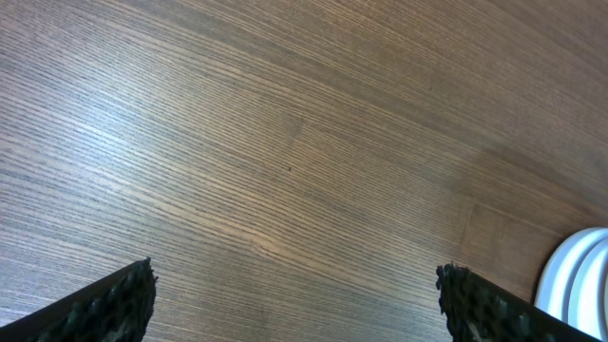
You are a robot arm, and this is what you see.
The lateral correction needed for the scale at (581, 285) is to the right.
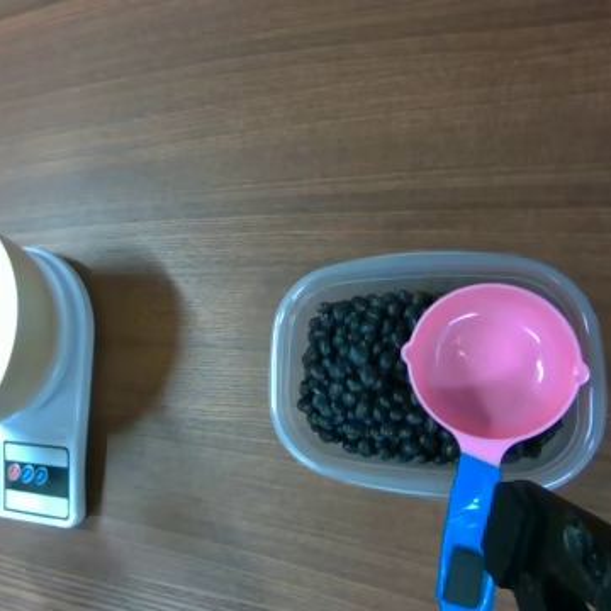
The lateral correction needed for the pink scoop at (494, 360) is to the right.
